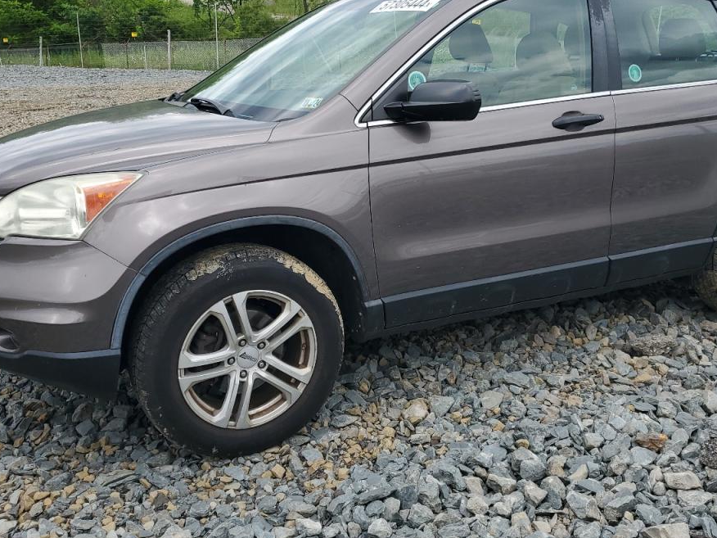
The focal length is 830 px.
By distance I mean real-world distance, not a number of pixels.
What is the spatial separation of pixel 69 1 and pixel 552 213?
190 feet

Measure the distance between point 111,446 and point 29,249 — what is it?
943mm

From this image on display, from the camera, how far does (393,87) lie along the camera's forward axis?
11.0 ft

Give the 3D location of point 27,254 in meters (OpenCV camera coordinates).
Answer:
(-1.18, -0.05, 2.97)

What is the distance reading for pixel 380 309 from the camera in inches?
135

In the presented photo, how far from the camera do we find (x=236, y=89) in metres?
3.93

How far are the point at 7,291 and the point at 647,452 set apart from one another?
8.14 ft

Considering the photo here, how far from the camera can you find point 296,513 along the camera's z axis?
300 cm

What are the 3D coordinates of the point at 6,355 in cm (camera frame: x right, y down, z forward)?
(-126, 31, 304)

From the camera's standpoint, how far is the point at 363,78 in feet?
11.1

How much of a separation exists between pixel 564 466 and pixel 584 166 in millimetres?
1346

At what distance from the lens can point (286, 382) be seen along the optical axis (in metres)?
3.33

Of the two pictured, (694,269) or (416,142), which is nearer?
(416,142)

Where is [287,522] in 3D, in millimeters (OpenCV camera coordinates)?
(-246, 883, 2953)

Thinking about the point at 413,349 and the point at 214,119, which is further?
the point at 413,349

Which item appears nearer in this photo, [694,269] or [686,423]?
[686,423]

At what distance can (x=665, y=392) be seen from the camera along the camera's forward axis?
376 cm

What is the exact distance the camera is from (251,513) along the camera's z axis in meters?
3.02

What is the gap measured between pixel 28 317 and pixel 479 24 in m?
2.20

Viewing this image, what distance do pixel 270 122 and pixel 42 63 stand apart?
3936 centimetres

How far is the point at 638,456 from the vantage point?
324 centimetres
